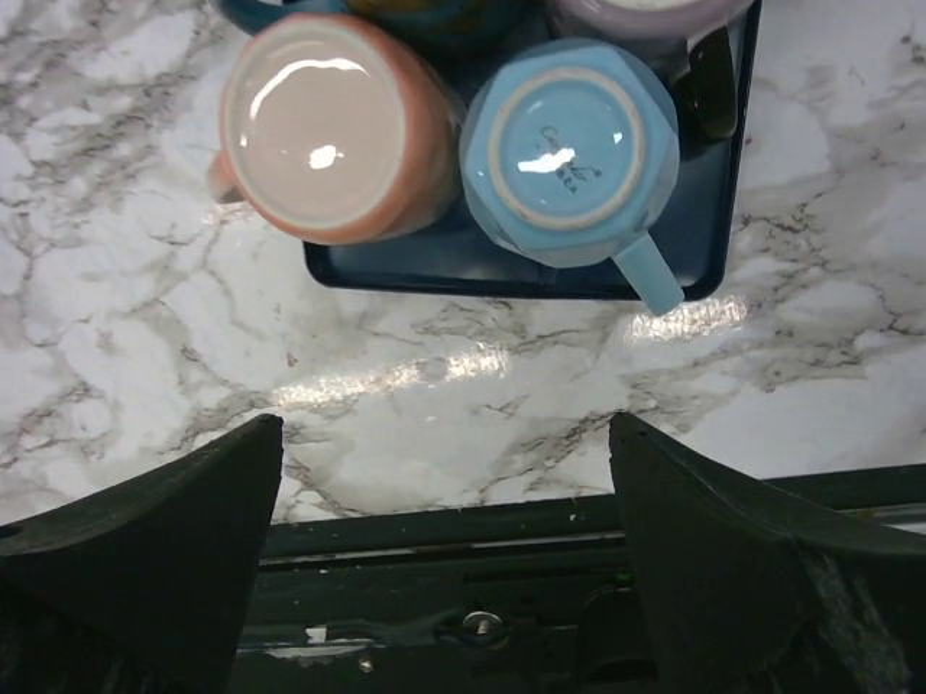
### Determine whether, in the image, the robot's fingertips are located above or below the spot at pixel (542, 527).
Above

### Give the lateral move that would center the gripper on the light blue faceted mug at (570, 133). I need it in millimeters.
Right 38 millimetres

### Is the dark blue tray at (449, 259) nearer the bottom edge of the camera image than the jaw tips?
No

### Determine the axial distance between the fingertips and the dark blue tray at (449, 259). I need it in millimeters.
149 millimetres

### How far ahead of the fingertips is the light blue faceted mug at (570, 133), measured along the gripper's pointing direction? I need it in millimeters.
79 millimetres

